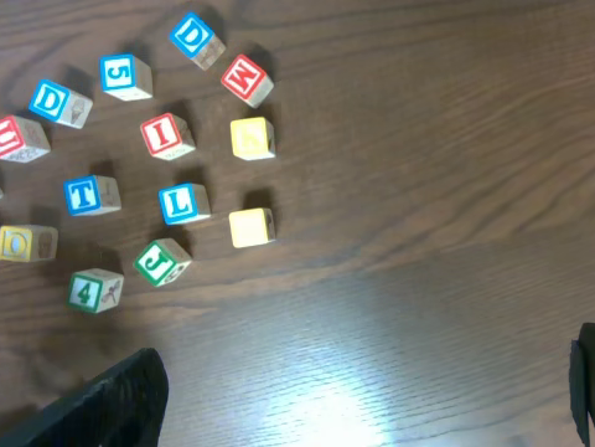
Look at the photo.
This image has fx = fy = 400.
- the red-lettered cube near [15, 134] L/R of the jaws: Left
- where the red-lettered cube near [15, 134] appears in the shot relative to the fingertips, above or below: Above
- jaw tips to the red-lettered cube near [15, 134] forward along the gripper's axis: 280 millimeters
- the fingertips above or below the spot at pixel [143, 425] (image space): Above
